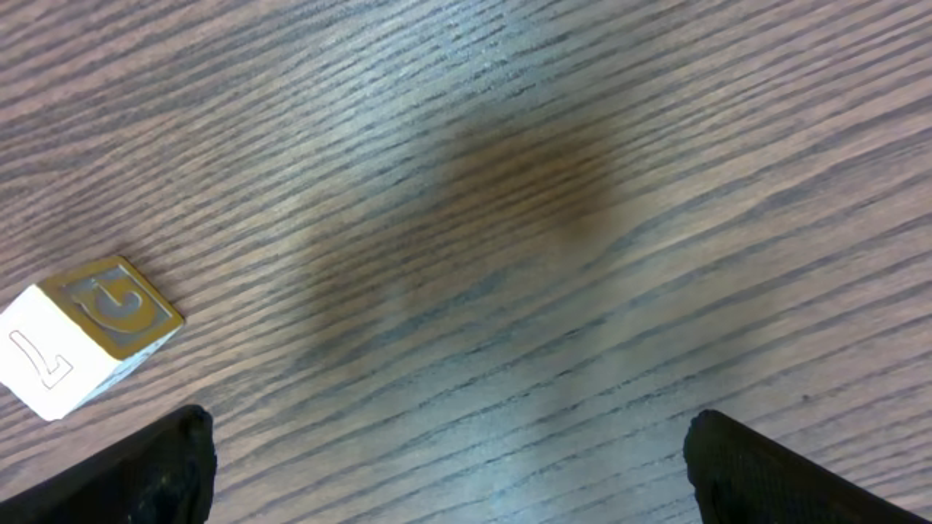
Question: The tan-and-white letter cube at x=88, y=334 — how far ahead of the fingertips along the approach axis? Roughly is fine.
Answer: 3 cm from the fingertips.

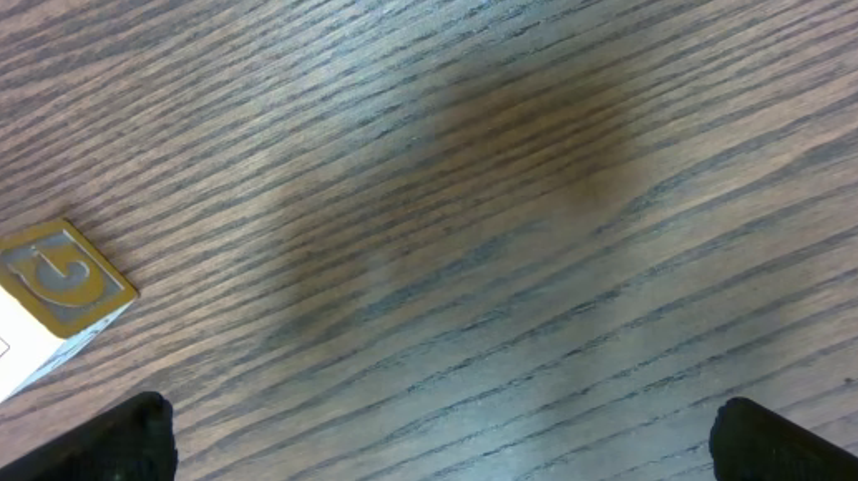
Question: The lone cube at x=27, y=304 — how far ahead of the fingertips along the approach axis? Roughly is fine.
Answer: 3 cm from the fingertips.

